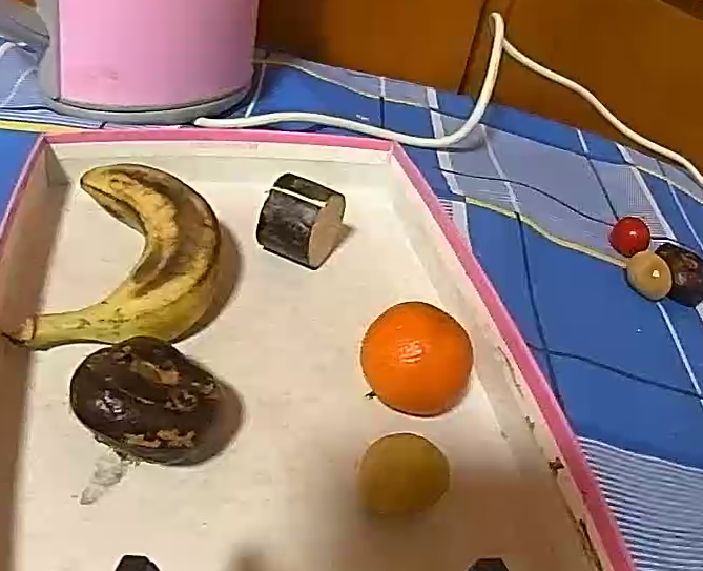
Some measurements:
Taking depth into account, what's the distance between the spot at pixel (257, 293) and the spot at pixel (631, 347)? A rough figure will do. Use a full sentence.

The distance of the spot at pixel (257, 293) from the spot at pixel (631, 347) is about 7 inches.

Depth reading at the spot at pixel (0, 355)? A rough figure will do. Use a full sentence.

The range from the camera to the spot at pixel (0, 355) is 8 inches.

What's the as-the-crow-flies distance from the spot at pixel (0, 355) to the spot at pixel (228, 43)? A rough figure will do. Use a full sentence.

Measured point to point, the spot at pixel (0, 355) and the spot at pixel (228, 43) are 10 inches apart.

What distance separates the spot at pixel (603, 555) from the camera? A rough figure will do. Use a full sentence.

Along the camera's viewing axis, the spot at pixel (603, 555) is 7 inches out.

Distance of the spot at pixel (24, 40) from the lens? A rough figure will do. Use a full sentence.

The spot at pixel (24, 40) lies at roughly 13 inches from the camera.

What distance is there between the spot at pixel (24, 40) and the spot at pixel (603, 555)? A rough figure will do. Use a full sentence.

distance from the spot at pixel (24, 40) to the spot at pixel (603, 555) is roughly 15 inches

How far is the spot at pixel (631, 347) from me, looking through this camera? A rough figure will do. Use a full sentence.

The distance from the camera to the spot at pixel (631, 347) is 12 inches.

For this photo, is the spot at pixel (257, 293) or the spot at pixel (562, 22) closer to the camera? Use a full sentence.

Between the spot at pixel (257, 293) and the spot at pixel (562, 22), the lens is nearest to the spot at pixel (257, 293).

